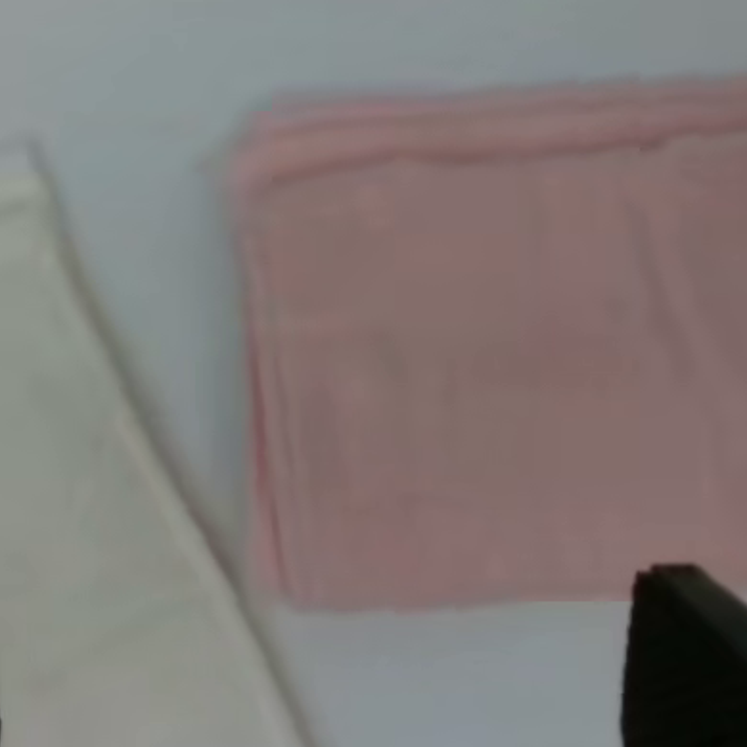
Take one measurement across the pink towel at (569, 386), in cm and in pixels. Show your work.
True size ~ 12.4 cm
Opposite edges: (554, 88), (581, 597)
Size in the image = sqrt((581 - 554)**2 + (597 - 88)**2) = 510 px
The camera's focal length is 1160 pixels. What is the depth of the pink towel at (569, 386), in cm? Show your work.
Distance = focal length * true size / size in the image = 1160 * 12.4 / 510 = 28.2 cm
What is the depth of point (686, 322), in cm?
28.2
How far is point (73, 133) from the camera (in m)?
0.299
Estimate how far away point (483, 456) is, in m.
0.281
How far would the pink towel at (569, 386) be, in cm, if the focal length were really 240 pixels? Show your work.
Distance = focal length * true size / size in the image = 240 * 12.4 / 510 = 5.8 cm
